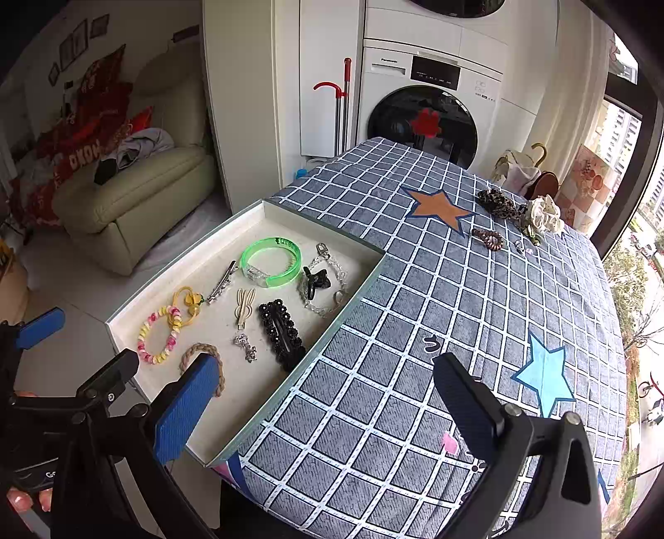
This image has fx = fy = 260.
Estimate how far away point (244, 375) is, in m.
0.23
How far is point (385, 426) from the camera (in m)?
0.20
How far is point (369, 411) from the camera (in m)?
0.21
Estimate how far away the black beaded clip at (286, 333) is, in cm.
26.9
